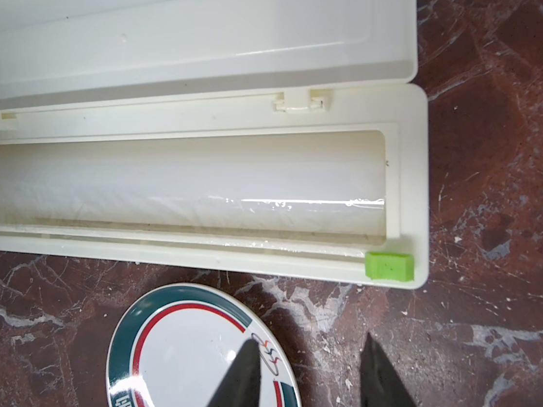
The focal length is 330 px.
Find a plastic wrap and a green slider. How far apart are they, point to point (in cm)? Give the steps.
Plastic wrap: pixel (181, 186), depth ≈ 19.7 cm
Green slider: pixel (388, 266), depth ≈ 15.2 cm
Difference in the image plane ≈ 11.8 cm
Depth difference = 19.7 - 15.2 = 4.5 cm
Distance = √(difference in the image plane² + depth difference²) = √(11.8² + 4.5²) = 12.6 cm
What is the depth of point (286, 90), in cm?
17.0
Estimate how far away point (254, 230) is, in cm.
19.0
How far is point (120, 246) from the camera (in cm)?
20.7
